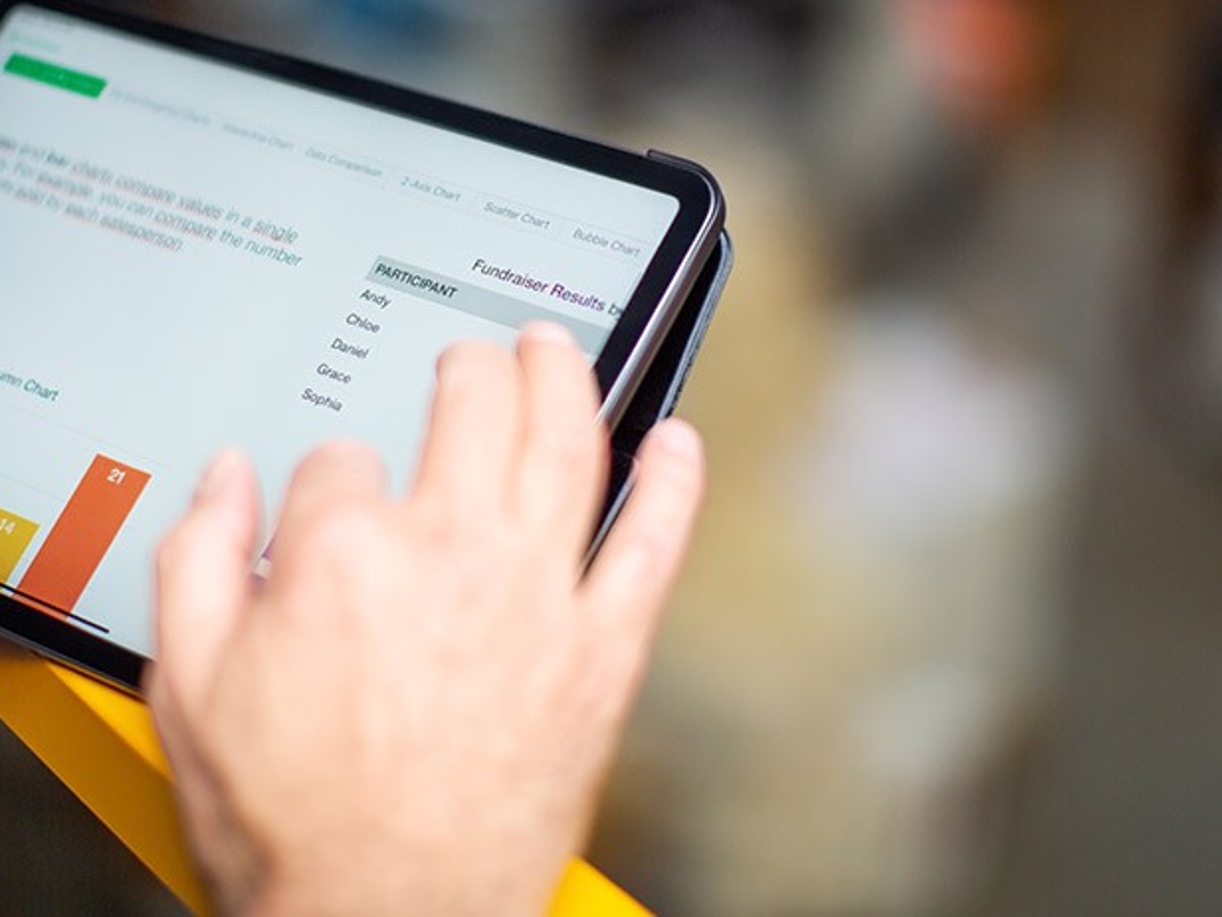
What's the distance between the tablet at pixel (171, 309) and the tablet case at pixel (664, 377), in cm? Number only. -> 14.4
